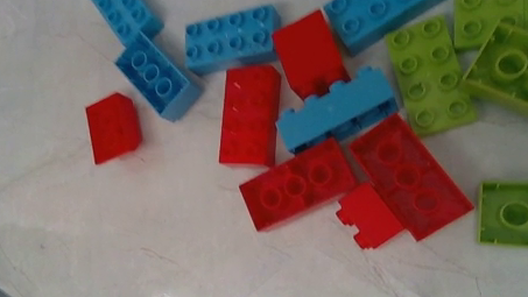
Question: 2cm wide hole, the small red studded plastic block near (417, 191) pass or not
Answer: No

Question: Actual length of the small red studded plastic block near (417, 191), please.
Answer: 6.3cm

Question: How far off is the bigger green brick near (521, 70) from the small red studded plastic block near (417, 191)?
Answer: 7.4cm

